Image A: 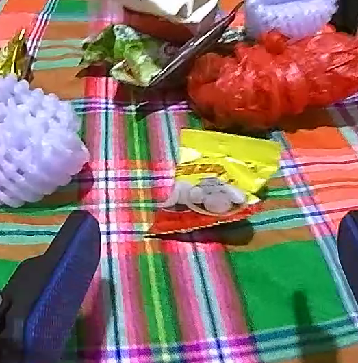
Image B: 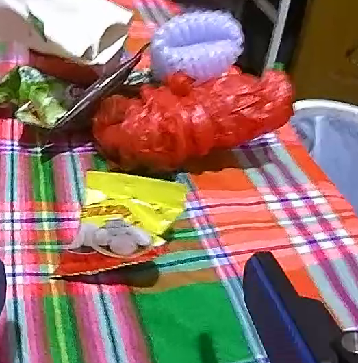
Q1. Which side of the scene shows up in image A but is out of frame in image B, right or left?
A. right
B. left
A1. B

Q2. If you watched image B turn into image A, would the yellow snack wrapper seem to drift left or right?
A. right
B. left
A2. A

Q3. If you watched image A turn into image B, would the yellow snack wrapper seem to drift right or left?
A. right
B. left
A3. B

